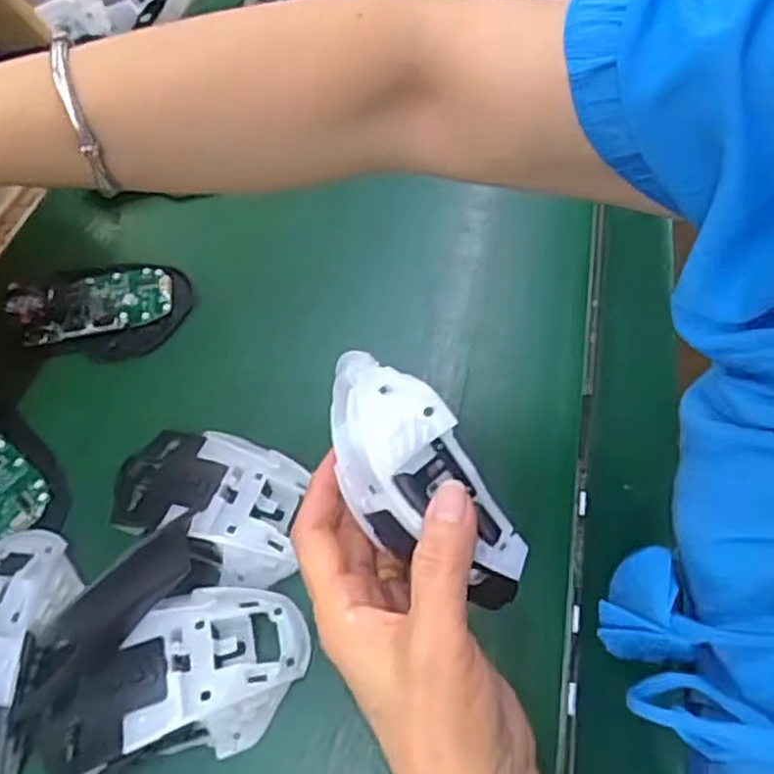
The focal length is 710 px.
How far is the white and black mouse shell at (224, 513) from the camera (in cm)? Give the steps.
Edges: (113, 497), (303, 497)
Physical size ~ 9.7 cm
Apparent size = 303 - 113 = 190 px
Depth = focal length * physical size / apparent size = 710 * 9.7 / 190 = 36.2 cm
